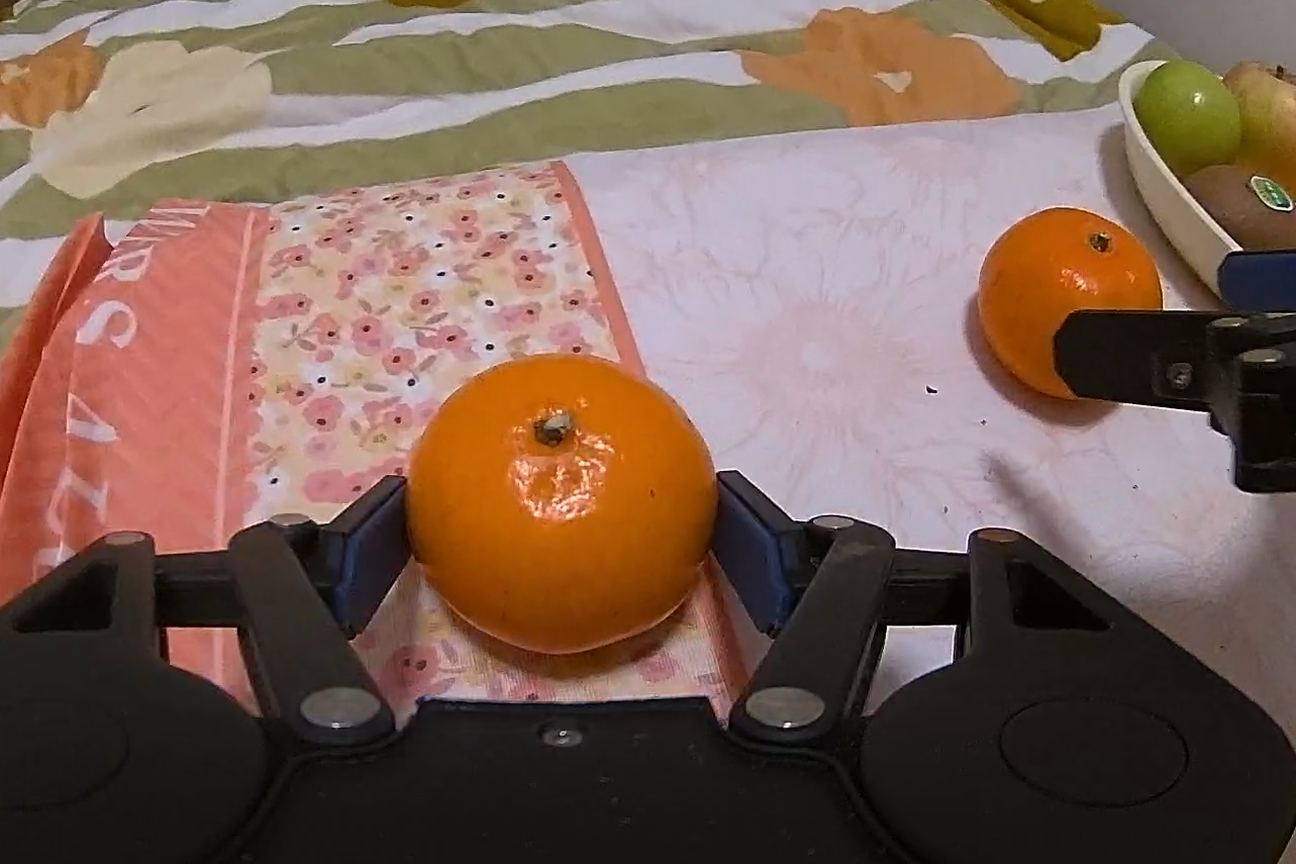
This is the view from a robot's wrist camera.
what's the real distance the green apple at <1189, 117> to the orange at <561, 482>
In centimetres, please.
The distance is about 29.8 centimetres.
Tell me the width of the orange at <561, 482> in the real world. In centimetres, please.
About 5.7 centimetres across.
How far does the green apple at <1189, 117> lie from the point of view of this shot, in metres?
0.223 metres from the camera.
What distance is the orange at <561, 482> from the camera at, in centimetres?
I'd say 12.6 centimetres.
